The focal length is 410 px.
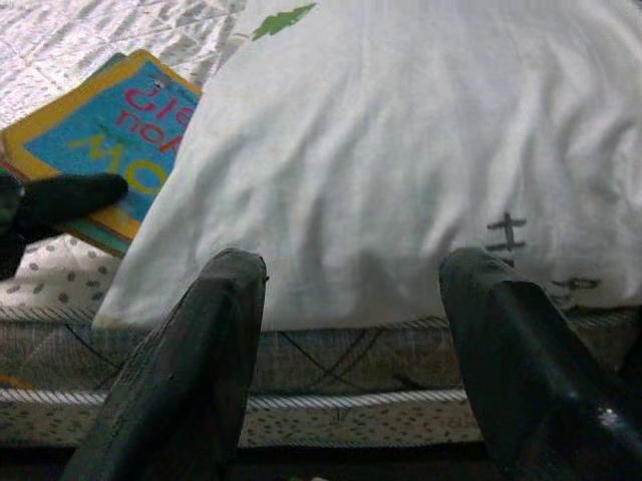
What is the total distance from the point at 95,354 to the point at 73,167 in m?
0.129

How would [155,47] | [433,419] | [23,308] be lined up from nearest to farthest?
[23,308]
[433,419]
[155,47]

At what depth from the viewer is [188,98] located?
1.176 ft

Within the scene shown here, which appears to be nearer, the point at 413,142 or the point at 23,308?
the point at 413,142

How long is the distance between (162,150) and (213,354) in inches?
11.41

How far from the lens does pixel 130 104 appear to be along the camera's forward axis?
0.328 meters

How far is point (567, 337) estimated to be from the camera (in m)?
0.062

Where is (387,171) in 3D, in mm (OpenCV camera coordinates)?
(33, -32, 201)

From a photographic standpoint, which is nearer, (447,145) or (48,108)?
(447,145)

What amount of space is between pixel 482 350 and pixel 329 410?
0.884 ft

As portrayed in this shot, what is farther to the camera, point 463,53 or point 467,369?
point 463,53

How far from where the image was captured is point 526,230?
0.646ft

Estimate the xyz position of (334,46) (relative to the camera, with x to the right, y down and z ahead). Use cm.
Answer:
(0.8, -10.7, 23.0)

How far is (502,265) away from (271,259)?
14.7 centimetres

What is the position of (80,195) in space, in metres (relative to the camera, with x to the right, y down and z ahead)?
(-0.146, -0.025, 0.249)

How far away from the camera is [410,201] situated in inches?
7.90

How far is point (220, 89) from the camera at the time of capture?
0.246 m

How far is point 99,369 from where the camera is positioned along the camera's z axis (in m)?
0.289

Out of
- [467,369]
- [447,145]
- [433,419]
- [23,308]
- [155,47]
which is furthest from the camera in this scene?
[155,47]

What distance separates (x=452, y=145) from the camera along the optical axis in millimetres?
197

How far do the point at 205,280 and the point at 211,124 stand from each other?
0.574ft

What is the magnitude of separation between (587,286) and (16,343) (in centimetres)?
35.4

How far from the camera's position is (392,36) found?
224 mm
